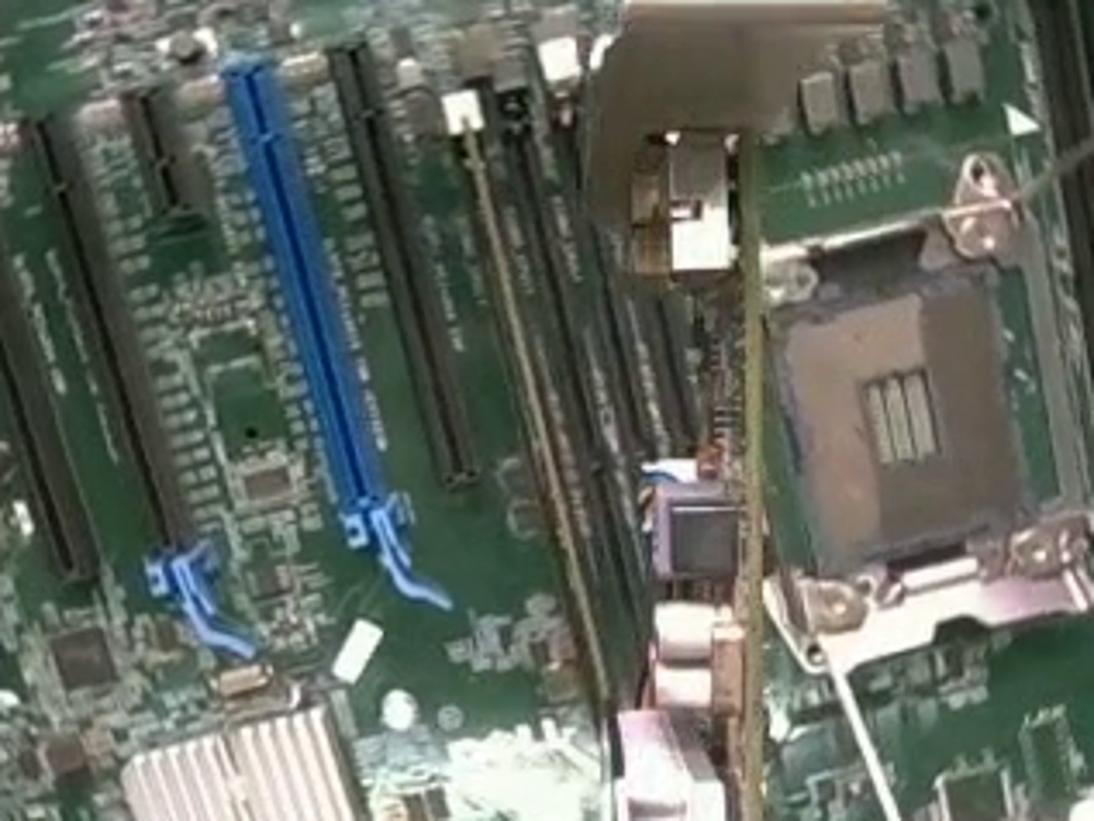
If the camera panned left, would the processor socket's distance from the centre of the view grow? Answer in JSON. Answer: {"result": "yes"}
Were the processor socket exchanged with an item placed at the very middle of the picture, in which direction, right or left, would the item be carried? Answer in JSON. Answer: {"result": "right"}
